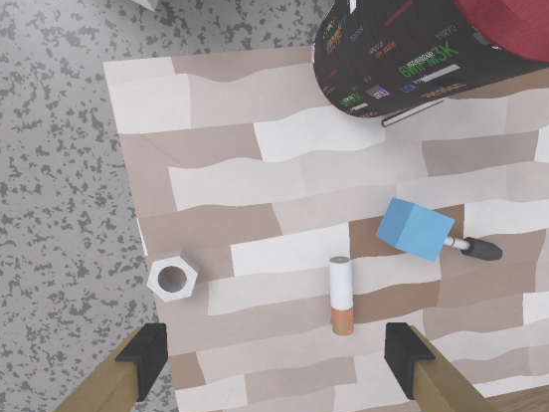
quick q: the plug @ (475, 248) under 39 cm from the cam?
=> yes
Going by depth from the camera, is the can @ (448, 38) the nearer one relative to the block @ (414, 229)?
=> yes
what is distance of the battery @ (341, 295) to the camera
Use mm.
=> about 191 mm
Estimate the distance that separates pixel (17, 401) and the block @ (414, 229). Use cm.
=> about 27 cm
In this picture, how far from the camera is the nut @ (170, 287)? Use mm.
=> about 187 mm
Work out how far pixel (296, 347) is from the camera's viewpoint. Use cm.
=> about 21 cm
